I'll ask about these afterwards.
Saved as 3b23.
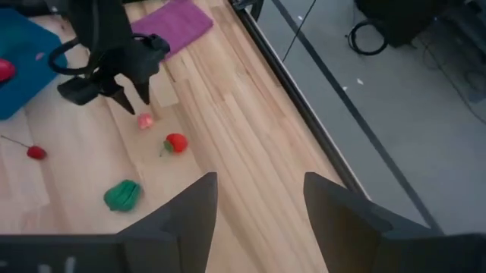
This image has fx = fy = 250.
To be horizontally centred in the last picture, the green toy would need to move right.
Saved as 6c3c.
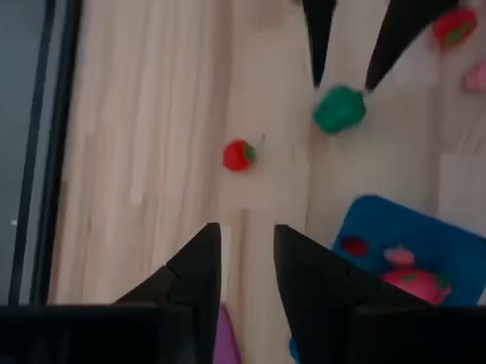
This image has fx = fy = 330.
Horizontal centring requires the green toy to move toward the left.
